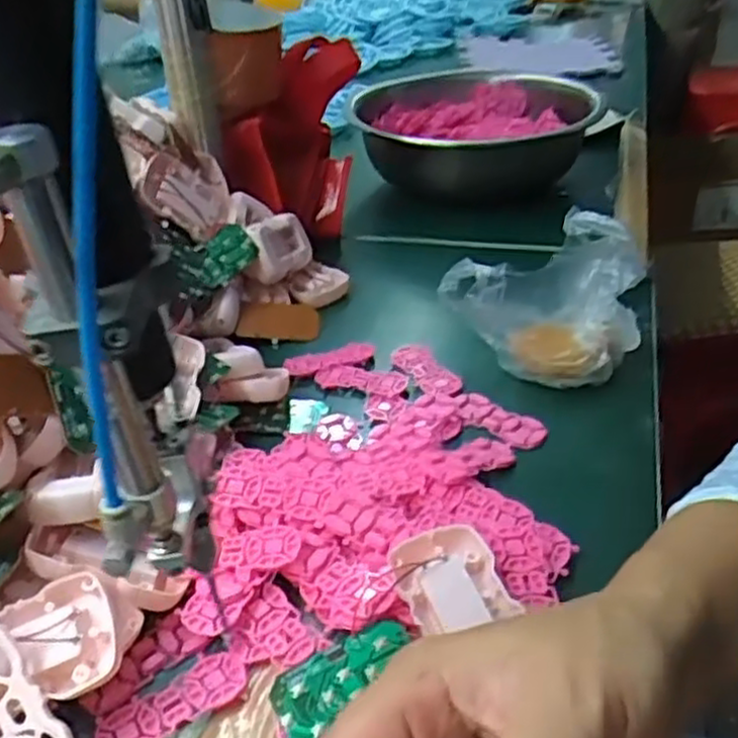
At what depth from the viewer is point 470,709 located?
8.04 inches

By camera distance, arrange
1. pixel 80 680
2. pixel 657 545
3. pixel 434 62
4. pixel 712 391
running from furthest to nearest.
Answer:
pixel 434 62 → pixel 712 391 → pixel 80 680 → pixel 657 545

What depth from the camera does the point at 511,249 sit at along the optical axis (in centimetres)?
79.7

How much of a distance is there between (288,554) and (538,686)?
0.26 metres

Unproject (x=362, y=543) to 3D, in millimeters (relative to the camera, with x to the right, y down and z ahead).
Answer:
(-4, 102, 443)

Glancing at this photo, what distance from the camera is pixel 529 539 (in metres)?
0.44

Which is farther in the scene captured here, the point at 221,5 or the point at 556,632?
the point at 221,5

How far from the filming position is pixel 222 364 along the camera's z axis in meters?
0.56

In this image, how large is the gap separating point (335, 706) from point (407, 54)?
1.48 metres

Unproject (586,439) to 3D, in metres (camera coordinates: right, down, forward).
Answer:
(0.154, 0.050, 0.534)

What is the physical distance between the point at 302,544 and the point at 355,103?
74.6 cm

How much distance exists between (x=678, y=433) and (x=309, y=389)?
2.699 ft

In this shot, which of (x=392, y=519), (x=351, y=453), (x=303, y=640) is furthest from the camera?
(x=351, y=453)

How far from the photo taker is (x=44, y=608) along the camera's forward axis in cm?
37.2

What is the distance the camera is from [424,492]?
478 mm

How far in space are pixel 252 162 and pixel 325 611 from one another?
0.46 metres

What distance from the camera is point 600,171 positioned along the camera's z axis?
3.313ft

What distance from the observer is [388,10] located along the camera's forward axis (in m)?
1.62

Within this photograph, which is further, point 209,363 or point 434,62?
point 434,62

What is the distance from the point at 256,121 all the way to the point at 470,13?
1.25 metres

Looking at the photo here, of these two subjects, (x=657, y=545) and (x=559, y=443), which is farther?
(x=559, y=443)

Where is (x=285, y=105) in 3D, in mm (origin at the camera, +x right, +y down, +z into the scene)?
(-83, -261, 751)

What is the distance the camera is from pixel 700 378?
1154mm
